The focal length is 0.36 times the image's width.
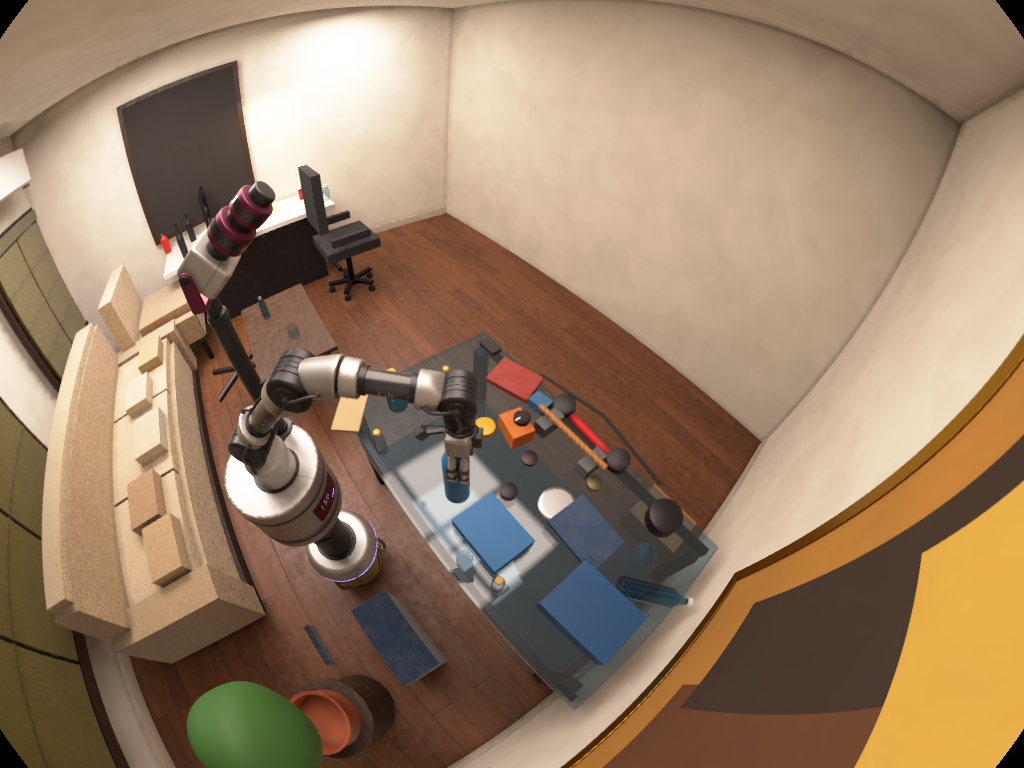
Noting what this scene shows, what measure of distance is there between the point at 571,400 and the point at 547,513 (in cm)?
51.7

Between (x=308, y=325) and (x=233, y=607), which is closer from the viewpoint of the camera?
(x=233, y=607)

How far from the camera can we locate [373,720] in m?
0.94

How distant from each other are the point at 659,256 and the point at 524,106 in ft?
6.30

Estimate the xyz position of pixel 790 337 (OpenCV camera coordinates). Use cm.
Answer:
(191.7, -32.0, 205.1)

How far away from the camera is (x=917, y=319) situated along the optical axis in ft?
2.44

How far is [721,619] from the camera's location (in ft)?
2.46

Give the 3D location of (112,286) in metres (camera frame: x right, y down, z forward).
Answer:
(-3.233, -0.789, 1.674)

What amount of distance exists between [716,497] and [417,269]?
3400mm

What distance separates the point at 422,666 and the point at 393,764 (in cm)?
77.4

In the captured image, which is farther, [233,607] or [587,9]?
[587,9]

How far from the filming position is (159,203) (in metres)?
2.06

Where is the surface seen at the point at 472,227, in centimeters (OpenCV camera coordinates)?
(-49.6, -196.4, 437.5)

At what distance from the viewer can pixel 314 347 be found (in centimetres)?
203.2

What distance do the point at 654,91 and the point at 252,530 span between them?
12.835 ft

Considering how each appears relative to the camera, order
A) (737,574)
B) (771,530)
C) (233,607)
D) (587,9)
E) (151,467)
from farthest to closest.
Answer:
(587,9)
(151,467)
(233,607)
(771,530)
(737,574)

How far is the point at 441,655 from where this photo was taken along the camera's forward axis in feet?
4.68

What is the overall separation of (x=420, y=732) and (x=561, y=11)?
4.87 m

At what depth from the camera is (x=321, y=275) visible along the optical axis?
3.42 m

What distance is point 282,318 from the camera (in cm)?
218.4

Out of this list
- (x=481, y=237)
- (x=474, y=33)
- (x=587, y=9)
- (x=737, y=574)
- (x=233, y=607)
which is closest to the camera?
(x=737, y=574)

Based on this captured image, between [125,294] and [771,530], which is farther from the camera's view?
[125,294]

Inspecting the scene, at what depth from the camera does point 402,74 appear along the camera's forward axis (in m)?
2.92
